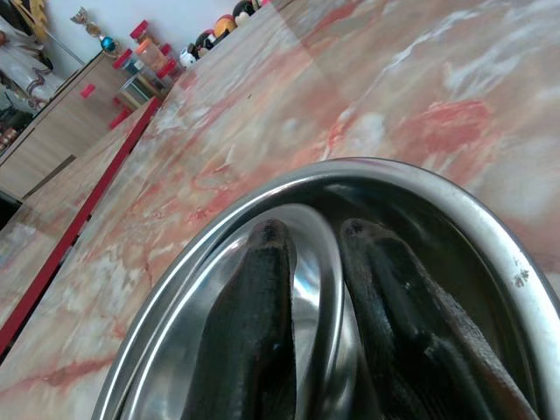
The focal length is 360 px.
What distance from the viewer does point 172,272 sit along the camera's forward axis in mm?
186

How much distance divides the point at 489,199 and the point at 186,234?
225 millimetres

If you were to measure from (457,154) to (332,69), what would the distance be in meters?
0.18

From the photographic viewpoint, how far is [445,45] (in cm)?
22.8

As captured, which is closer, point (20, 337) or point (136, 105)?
point (20, 337)

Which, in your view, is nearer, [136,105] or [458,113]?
[458,113]

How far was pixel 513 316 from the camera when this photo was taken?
85mm

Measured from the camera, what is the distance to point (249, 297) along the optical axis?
67 mm

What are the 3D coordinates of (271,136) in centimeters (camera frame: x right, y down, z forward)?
(-0.7, -6.0, 30.6)

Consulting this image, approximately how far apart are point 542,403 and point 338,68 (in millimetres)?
285

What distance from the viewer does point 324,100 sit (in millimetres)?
287

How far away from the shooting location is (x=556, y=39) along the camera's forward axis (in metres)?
0.17

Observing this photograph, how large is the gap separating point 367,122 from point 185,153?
27.4cm

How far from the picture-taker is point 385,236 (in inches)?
3.22

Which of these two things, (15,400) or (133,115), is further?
(133,115)

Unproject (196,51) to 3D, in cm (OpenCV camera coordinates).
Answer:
(-35.1, -66.1, 149.6)

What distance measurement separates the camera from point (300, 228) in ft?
0.48
